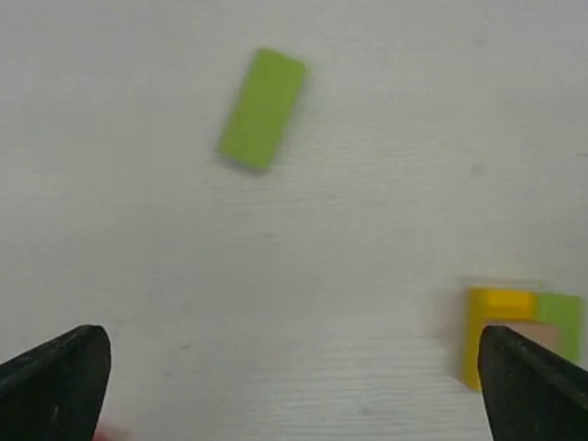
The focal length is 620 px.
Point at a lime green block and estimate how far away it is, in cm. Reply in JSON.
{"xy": [271, 89], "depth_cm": 28.7}
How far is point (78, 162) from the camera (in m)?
0.291
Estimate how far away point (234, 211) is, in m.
0.301
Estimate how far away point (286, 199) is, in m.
0.304
